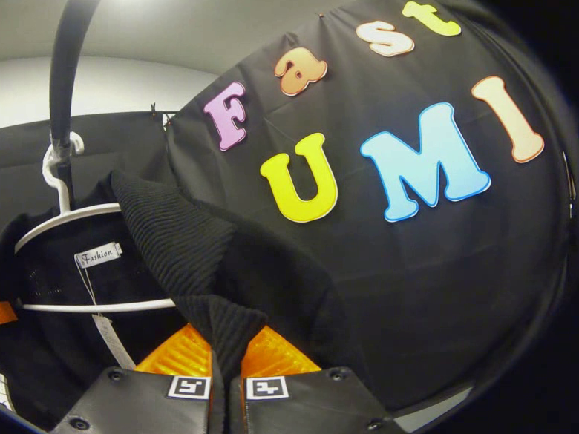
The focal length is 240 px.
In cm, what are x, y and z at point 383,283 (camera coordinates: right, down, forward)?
(29.1, 22.1, 64.9)

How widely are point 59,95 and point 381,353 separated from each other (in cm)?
93.0

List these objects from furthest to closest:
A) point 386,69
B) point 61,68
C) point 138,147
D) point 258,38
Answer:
point 258,38
point 138,147
point 386,69
point 61,68

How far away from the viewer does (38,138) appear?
27.87 inches

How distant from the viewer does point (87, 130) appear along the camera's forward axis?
31.45 inches

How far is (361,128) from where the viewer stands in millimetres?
670

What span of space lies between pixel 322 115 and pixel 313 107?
51 millimetres

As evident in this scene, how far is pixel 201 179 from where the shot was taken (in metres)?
1.049

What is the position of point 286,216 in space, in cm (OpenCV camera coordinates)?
(-1.1, -0.3, 83.0)

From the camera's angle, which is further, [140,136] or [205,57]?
[205,57]

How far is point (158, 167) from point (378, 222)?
107.6 centimetres

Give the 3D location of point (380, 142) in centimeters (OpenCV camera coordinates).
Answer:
(28.3, -23.9, 64.1)

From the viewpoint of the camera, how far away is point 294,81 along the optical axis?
30.15 inches

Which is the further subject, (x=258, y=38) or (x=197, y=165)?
(x=258, y=38)

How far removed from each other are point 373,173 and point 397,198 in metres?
0.109

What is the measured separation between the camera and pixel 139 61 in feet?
5.967

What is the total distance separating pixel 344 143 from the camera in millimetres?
708

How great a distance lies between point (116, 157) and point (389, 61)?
1.296 metres

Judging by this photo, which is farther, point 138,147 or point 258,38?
point 258,38

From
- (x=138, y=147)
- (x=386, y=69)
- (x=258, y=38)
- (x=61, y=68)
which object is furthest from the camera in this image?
(x=258, y=38)

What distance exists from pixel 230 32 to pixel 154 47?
897 mm

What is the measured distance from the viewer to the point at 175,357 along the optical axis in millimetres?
78

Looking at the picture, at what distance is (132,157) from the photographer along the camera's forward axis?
39.11 inches
